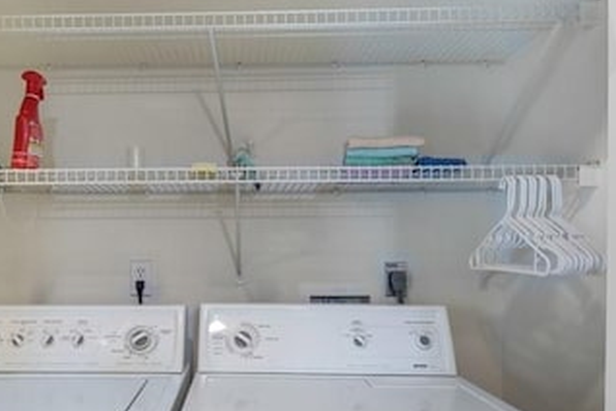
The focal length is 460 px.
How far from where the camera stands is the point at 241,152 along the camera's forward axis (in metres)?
1.60

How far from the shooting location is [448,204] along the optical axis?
5.93ft

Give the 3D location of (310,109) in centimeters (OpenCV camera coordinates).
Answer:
(-1, -34, 177)

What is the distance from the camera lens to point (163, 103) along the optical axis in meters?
1.69

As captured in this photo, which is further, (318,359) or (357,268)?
(357,268)

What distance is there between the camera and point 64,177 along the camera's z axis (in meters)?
1.24

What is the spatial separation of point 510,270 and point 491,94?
2.50 ft

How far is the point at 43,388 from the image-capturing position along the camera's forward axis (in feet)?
3.78

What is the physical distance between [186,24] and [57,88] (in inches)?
24.3

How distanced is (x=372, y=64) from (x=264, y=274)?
85 cm

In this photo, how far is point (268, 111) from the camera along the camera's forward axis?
1.74 metres

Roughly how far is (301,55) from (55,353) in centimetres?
131

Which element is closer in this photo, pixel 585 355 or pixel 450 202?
pixel 585 355

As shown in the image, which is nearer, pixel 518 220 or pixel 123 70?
pixel 518 220

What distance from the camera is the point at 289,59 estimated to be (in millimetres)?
1702

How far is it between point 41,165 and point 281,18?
0.97m

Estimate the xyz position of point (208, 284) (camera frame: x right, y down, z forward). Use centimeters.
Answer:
(-39, 30, 166)

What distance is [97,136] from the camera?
1.64 metres

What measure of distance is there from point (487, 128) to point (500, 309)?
25.7 inches

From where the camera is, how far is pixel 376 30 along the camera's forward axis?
1472 mm

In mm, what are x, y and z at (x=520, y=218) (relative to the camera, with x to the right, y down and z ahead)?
(554, 48, 1387)
